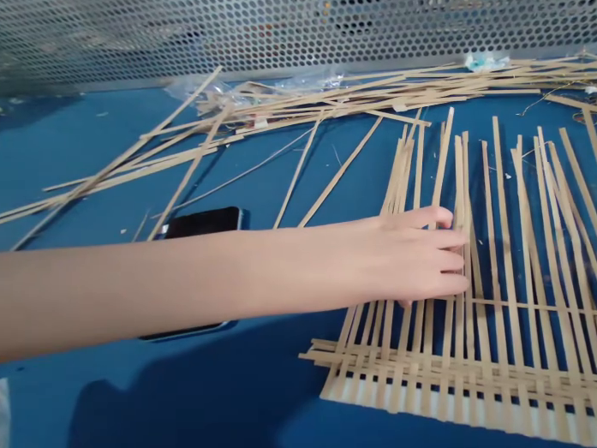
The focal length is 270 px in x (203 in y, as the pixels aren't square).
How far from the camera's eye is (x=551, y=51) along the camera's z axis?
0.901 ft

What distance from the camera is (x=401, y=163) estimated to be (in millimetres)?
256

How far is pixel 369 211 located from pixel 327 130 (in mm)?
175

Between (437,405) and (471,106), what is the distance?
0.383 meters

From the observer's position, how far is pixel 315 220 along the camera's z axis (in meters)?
0.274

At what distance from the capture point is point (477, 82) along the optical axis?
294mm

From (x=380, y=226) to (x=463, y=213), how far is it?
94 mm

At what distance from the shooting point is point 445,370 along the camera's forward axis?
0.152 metres

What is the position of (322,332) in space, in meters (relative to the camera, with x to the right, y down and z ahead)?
(0.018, 0.107, 0.208)

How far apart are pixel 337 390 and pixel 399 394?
0.041m

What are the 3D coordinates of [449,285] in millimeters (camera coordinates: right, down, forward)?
(87, 49, 143)

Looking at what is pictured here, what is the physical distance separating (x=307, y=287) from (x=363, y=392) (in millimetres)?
114

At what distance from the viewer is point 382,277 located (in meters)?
0.131

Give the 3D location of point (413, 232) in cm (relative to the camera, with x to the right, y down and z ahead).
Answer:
(6.5, 0.7, 14.6)

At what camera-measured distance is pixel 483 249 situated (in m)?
0.183

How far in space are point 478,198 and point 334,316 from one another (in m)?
0.183

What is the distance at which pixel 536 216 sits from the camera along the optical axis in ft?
0.582

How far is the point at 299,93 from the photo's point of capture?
412 millimetres
